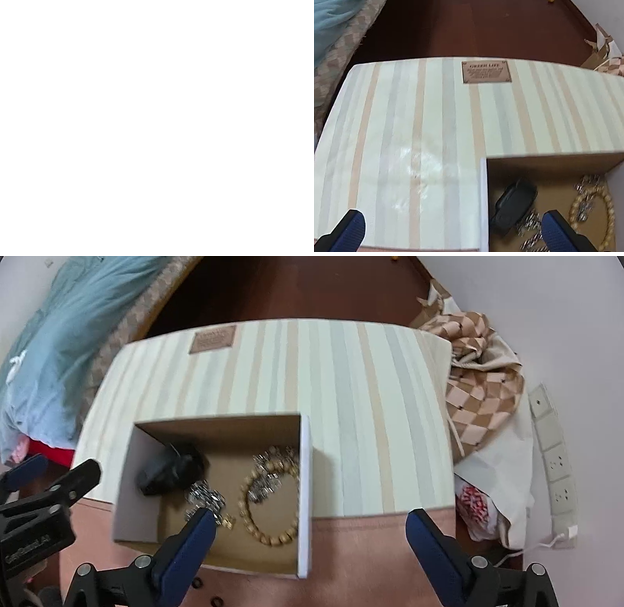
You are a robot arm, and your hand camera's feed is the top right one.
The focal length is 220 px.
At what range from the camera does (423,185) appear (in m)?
0.24

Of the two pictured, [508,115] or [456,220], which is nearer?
[456,220]

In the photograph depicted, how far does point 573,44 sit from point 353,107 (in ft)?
4.06

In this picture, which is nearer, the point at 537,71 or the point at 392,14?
the point at 537,71

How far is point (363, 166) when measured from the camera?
0.25 meters

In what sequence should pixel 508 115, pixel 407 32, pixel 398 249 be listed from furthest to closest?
1. pixel 407 32
2. pixel 508 115
3. pixel 398 249

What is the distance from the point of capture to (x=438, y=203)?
0.23 metres

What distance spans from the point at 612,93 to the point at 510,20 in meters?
1.07

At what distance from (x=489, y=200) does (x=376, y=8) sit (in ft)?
2.12

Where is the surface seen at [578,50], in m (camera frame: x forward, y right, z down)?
(1.090, 0.632, -0.445)

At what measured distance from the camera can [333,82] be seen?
1.325 ft

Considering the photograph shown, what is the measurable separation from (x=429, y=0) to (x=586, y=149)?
1539mm

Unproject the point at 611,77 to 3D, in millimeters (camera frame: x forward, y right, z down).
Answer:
(343, 272, -98)

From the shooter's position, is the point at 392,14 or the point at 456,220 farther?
the point at 392,14

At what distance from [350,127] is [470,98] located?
18.1 centimetres

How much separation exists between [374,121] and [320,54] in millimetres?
215

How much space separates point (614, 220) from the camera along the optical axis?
0.683 ft

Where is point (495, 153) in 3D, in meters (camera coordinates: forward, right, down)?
(0.265, 0.032, 0.033)

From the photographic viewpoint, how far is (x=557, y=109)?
0.30 m

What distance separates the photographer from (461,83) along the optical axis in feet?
1.07

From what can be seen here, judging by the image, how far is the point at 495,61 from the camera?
1.144ft

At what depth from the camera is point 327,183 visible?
24.0 cm

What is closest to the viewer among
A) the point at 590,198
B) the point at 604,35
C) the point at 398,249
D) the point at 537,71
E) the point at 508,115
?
the point at 398,249
